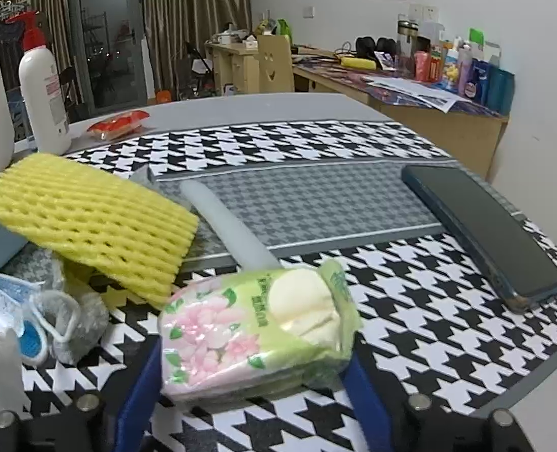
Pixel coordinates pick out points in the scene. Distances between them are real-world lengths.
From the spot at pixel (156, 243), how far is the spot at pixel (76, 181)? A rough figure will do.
Around 58mm
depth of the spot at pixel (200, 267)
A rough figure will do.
Around 166mm
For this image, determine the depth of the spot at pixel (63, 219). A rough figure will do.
Around 121mm
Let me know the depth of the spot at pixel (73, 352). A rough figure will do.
Around 106mm
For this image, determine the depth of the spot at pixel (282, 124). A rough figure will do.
Around 372mm
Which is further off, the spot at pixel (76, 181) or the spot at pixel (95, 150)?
The spot at pixel (95, 150)
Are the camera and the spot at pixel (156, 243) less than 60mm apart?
No
